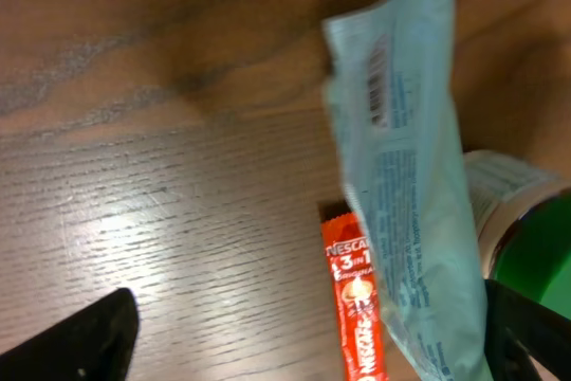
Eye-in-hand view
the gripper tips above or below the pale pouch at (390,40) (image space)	below
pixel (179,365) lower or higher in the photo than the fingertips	lower
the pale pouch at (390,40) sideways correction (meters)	right: 0.039
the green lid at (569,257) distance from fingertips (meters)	0.104
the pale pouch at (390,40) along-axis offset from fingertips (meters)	0.089
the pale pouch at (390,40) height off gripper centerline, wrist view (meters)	up: 0.068
